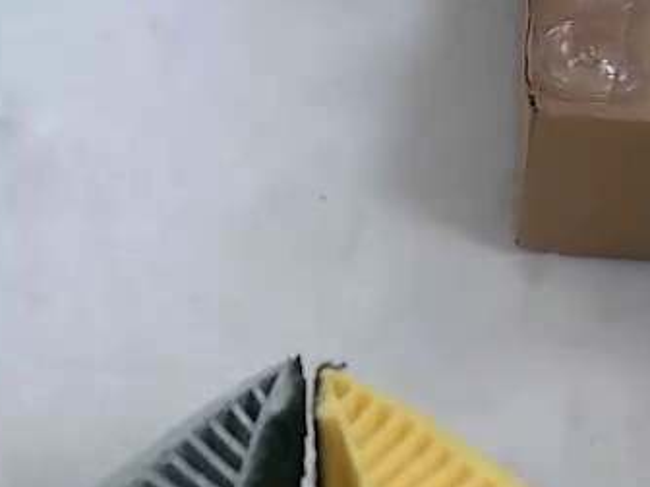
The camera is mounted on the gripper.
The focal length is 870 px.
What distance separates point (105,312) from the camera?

24.6 centimetres

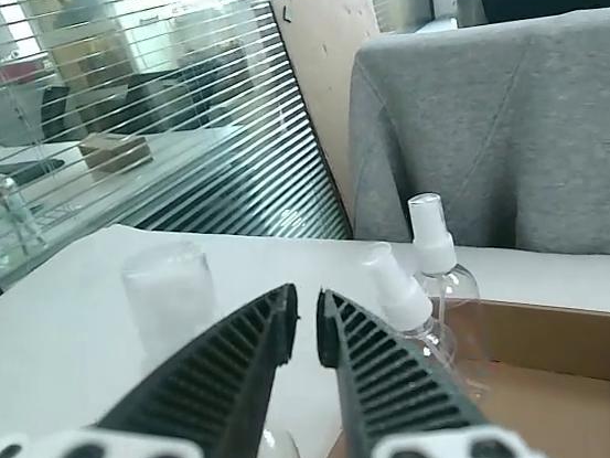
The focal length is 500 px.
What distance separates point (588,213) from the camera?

42.3 centimetres

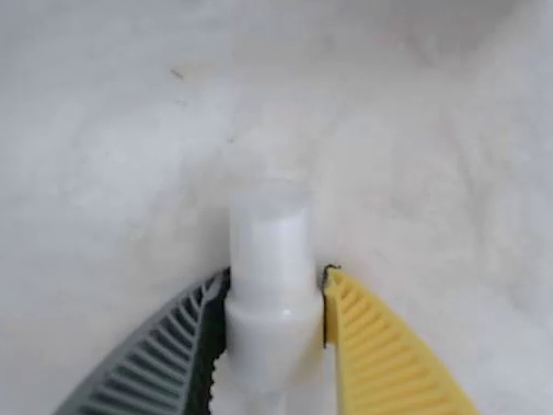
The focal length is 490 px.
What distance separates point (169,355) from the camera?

9.4 centimetres

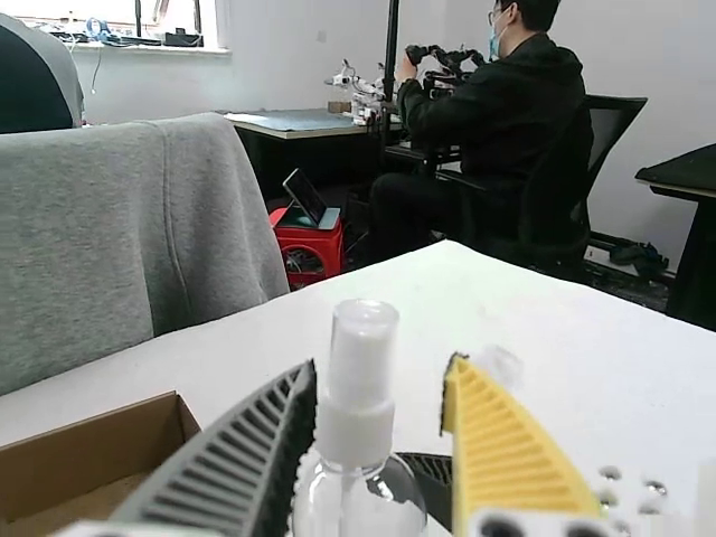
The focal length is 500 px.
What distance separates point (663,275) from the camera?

222.7 centimetres

